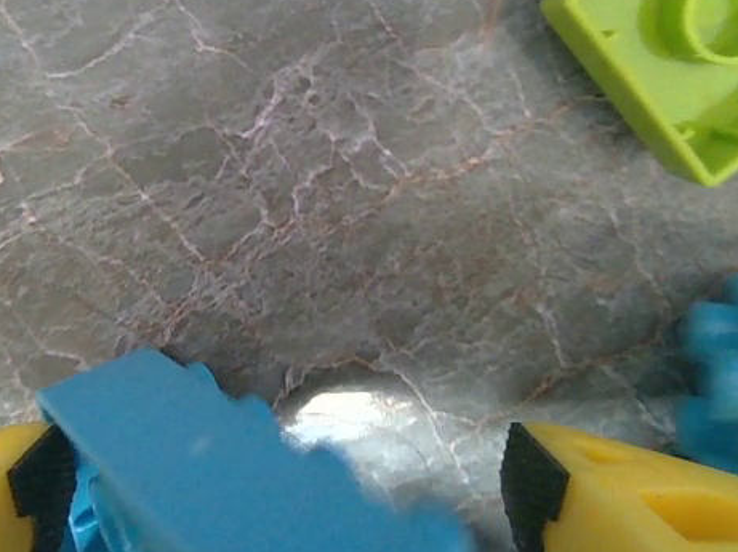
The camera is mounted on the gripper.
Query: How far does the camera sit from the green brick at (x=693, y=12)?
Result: Approximately 3.0 in
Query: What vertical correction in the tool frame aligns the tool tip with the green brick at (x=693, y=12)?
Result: Up 2.4 in
